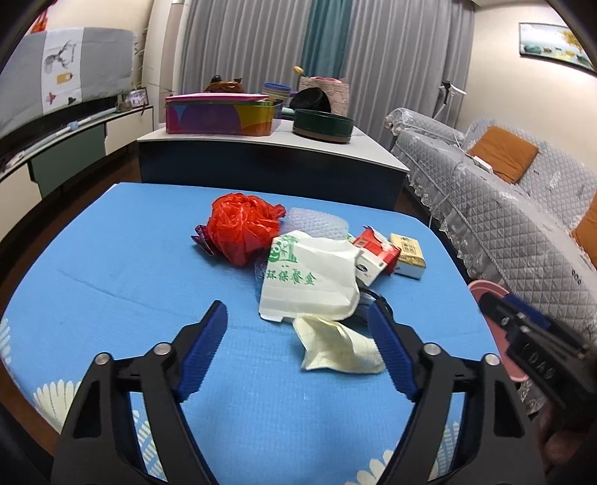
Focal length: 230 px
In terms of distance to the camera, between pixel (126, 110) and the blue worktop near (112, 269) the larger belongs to pixel (126, 110).
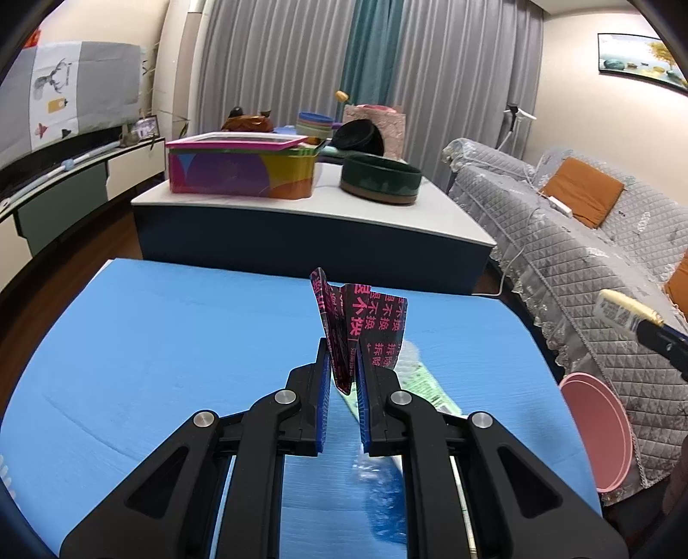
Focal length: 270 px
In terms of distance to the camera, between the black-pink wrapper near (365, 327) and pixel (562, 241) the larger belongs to pixel (562, 241).
